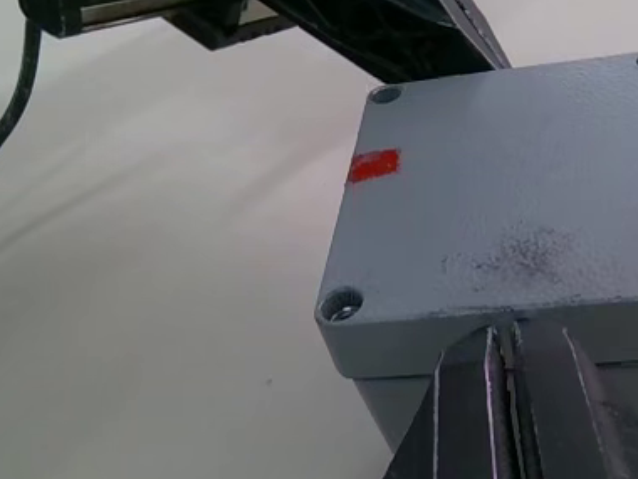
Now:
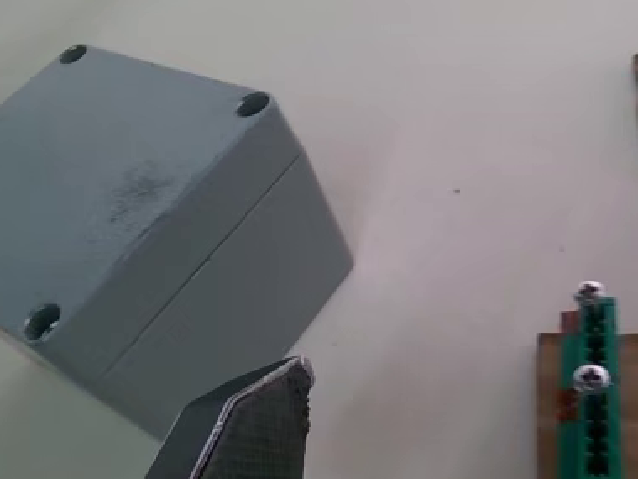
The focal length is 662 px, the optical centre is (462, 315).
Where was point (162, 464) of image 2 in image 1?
on the gripper
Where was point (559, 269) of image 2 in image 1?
out of view
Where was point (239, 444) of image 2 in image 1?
on the gripper
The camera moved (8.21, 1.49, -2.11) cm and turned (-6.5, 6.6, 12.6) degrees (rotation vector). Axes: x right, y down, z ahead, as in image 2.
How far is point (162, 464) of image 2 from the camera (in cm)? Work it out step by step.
Same point in image 1: it moves with the camera, so can't triangulate
Estimated depth ≈ 7.0 cm
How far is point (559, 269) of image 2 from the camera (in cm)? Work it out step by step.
Same point in image 1: out of view, so can't triangulate
Estimated depth ≈ 15.2 cm
